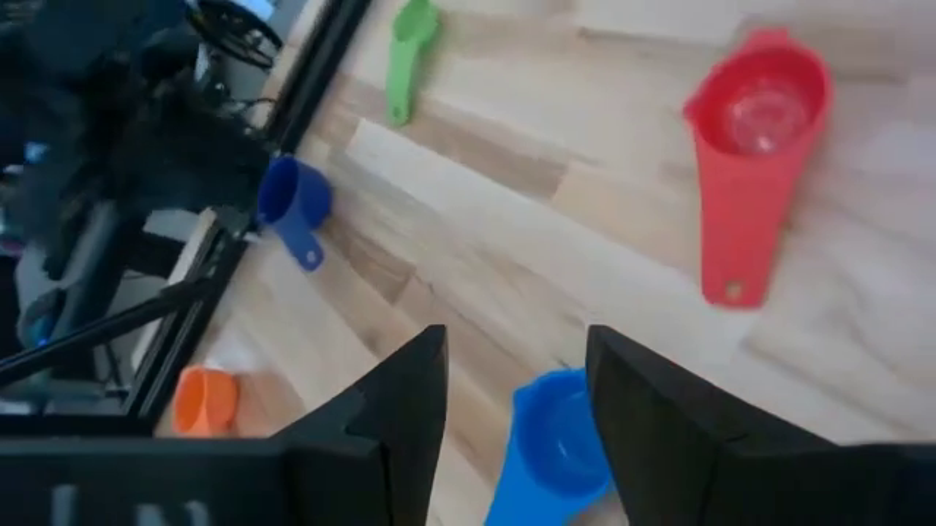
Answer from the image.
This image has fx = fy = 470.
Relative to the gripper, the blue cup at (297, 202) is on the left.
The forward distance from the fingertips along the gripper's axis to the blue cup at (297, 202) is 36.2 centimeters.
